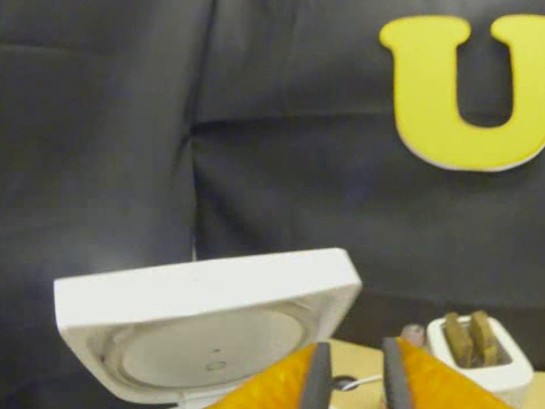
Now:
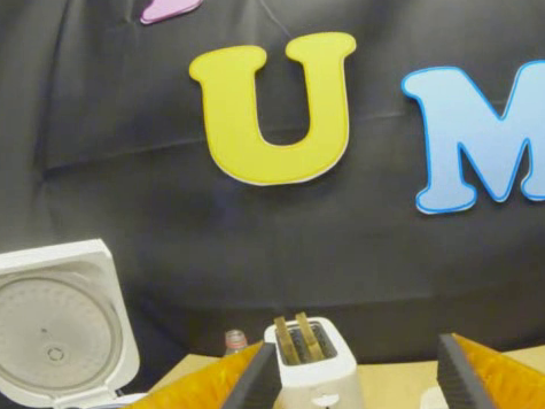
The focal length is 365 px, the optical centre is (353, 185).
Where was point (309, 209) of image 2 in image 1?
[494, 202]
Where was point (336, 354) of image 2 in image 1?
[511, 360]
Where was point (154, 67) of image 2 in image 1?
[331, 30]
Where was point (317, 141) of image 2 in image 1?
[519, 129]
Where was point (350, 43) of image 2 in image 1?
out of view
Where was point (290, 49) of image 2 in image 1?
[496, 28]
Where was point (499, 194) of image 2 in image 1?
out of view
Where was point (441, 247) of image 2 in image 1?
out of view
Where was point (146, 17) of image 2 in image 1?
out of view
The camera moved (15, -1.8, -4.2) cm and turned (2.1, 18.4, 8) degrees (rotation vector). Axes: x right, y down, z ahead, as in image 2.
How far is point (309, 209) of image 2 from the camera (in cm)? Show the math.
Match in image 1: (494, 202)
Lens distortion: too large to triangulate
Depth by eye ~ 72.9 cm
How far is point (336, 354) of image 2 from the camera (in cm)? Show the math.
Match in image 1: (511, 360)
Lens distortion: too large to triangulate
Depth by eye ~ 54.6 cm
